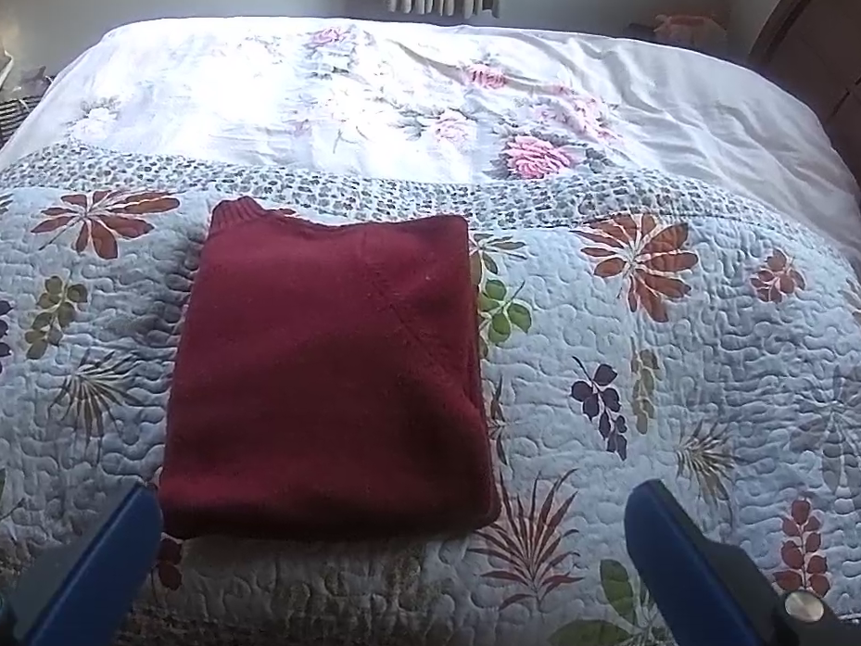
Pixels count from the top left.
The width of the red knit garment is 30.4 cm.
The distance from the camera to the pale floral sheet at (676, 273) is 76.7 cm.
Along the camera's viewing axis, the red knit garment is 51.0 cm out.
